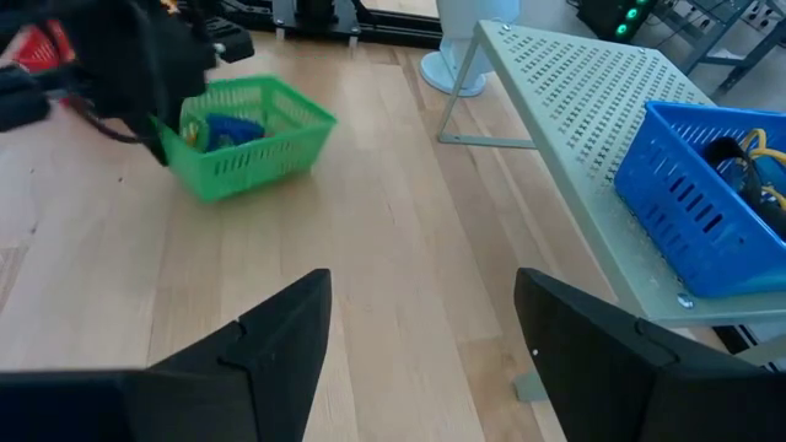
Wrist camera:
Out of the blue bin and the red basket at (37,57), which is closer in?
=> The blue bin
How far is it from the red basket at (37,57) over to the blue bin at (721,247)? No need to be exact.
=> 563 mm
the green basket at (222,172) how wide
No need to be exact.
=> 143 mm
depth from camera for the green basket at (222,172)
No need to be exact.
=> 332 mm
